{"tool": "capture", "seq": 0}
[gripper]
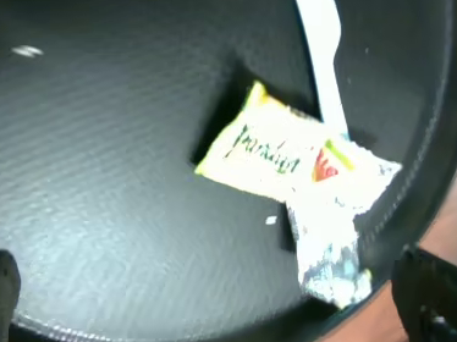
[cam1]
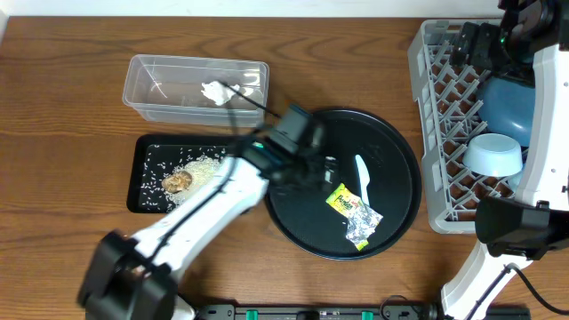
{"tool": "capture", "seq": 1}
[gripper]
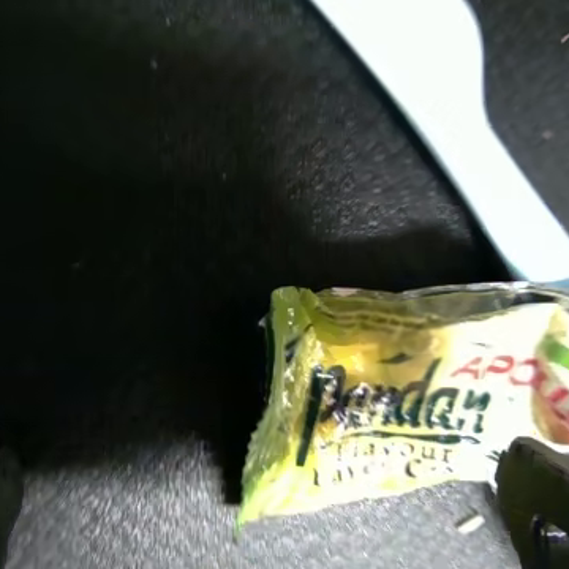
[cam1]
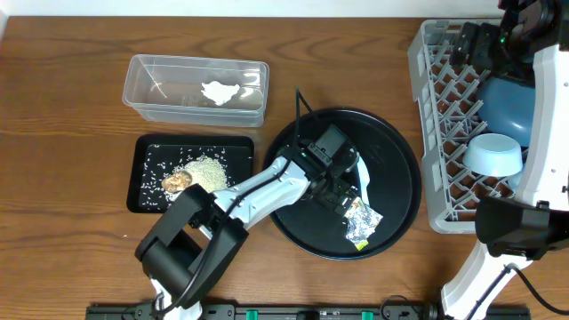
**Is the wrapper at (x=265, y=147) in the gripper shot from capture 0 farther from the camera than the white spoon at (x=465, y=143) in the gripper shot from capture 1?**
yes

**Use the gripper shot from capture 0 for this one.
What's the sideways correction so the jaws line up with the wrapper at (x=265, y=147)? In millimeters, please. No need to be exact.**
right by 33 millimetres

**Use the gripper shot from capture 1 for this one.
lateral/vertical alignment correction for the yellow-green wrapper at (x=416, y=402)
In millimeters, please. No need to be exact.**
right by 34 millimetres and up by 2 millimetres

